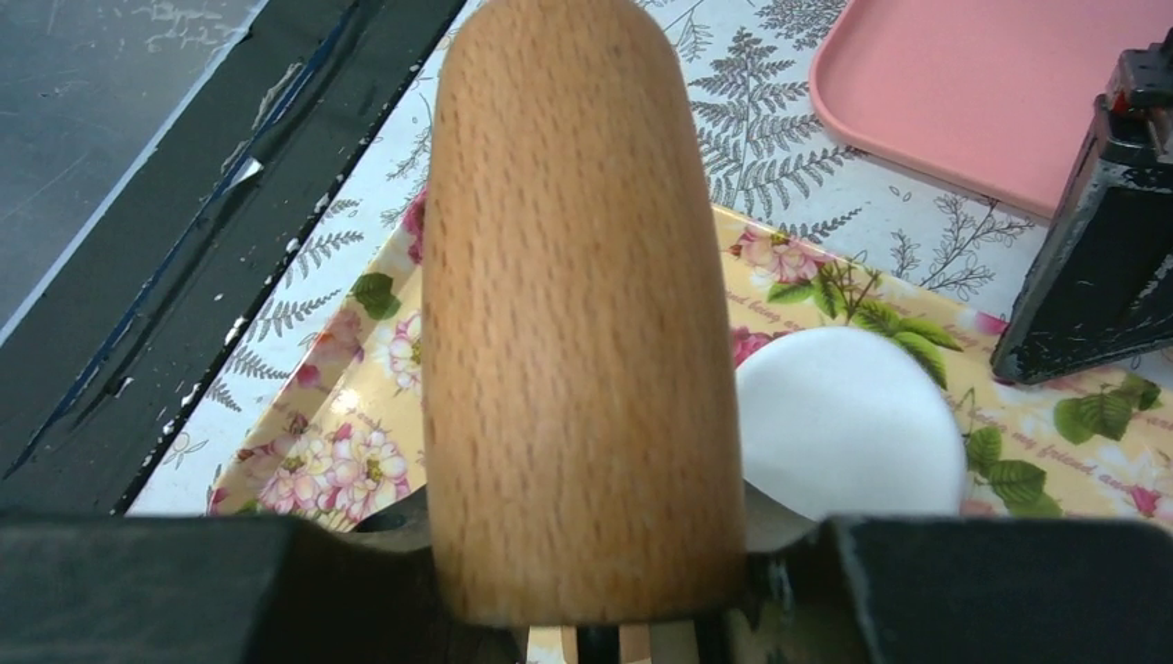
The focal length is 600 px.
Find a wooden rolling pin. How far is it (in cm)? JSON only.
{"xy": [588, 498], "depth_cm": 5.3}
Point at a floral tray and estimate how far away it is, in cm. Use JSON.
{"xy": [1068, 441], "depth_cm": 19.5}
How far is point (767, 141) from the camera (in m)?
0.259
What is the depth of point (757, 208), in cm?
25.0
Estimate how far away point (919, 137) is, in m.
0.242
